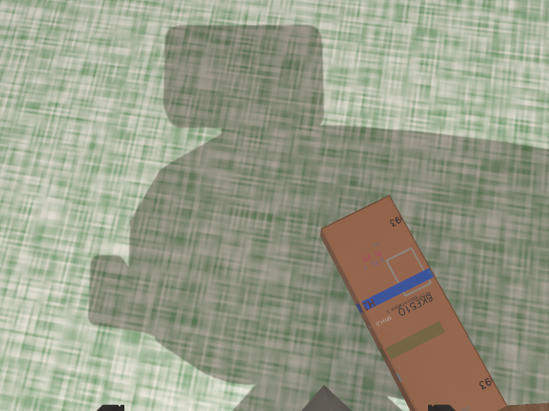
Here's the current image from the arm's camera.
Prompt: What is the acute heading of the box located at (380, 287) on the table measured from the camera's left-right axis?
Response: 64 deg

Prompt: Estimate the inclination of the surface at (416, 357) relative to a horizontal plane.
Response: 0 deg

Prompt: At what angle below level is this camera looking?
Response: 77 deg

